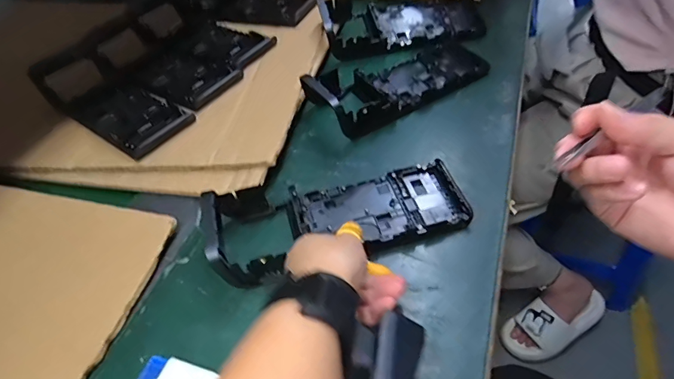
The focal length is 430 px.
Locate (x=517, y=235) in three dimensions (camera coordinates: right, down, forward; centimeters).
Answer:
(38.3, 9.7, 89.7)

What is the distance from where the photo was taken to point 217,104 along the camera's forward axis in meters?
0.481

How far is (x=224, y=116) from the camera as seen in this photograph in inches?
18.31

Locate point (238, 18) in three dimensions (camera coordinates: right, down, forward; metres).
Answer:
(-0.141, -0.244, 0.623)

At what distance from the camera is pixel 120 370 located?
1.012 feet

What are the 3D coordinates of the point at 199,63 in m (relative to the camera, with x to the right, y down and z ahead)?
(-0.175, -0.160, 0.553)

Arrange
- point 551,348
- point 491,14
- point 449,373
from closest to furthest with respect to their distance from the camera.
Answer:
point 449,373 → point 491,14 → point 551,348

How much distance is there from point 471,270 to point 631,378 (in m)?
0.895

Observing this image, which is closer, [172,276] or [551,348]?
[172,276]

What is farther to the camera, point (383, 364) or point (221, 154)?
point (221, 154)

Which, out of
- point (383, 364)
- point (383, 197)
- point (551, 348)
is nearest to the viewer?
point (383, 364)

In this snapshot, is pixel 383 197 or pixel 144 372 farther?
pixel 383 197

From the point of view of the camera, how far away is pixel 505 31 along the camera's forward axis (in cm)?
59.0

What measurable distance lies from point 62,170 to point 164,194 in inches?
5.12

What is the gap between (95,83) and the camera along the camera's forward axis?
53.5 centimetres

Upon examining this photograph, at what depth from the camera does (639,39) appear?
63.6 cm

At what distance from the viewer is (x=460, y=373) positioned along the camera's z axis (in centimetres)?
28.8

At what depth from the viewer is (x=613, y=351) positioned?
956 mm

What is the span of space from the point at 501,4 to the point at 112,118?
542 mm

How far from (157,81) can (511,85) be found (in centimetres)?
42.7

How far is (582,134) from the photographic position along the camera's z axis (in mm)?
243

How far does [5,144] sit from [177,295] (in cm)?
33.6

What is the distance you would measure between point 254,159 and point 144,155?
0.400 feet
